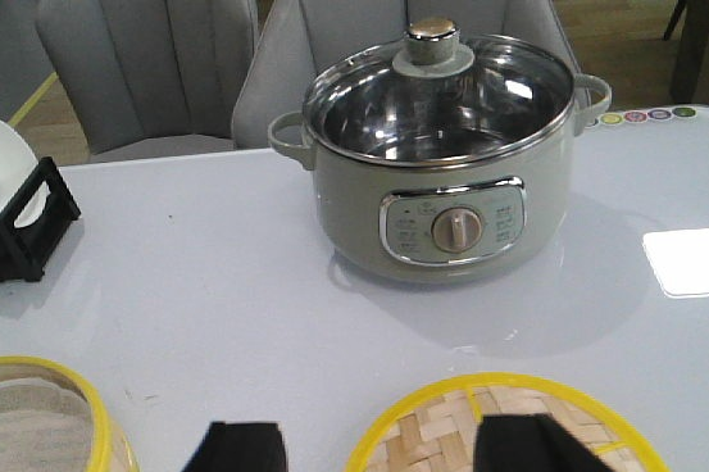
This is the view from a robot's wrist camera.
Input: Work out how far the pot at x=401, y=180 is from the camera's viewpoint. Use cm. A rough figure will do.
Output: 49 centimetres or so.
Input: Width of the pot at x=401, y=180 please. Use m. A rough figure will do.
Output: Around 0.25 metres across.
